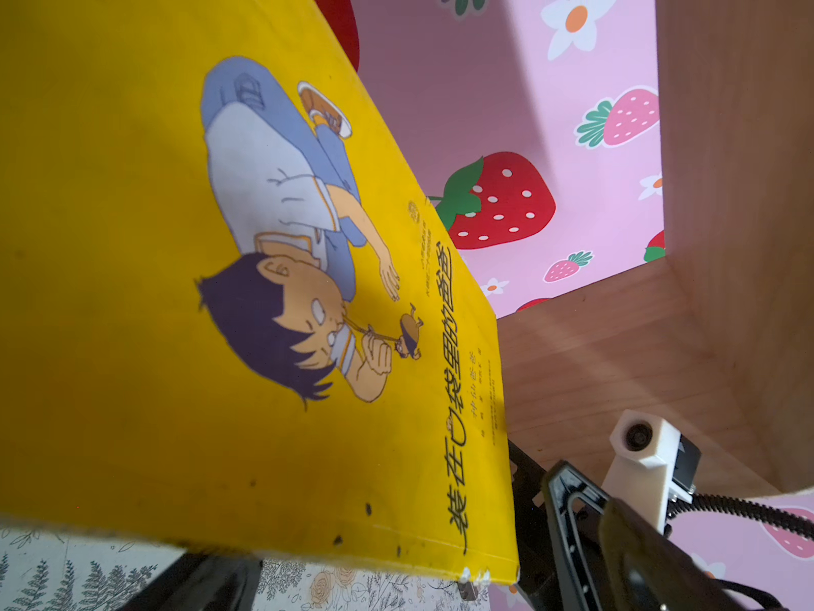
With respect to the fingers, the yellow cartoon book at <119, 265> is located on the left.
